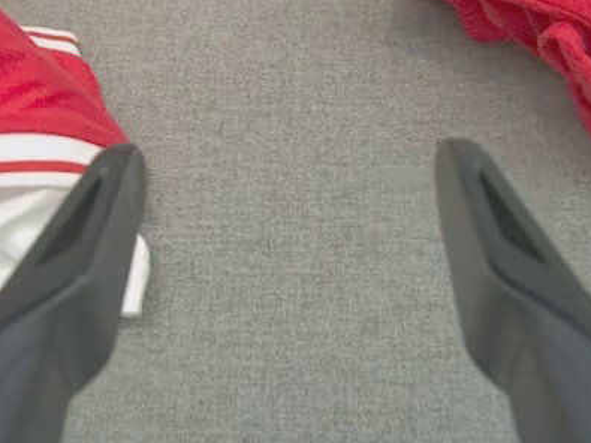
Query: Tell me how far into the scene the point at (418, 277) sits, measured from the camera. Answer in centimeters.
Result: 24.8cm
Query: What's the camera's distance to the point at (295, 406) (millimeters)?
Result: 233mm
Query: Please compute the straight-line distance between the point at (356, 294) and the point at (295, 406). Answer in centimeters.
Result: 4.0cm
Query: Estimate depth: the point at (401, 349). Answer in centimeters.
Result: 23.8cm
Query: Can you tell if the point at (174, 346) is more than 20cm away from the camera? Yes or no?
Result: Yes
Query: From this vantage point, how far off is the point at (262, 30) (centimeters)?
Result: 29.6cm
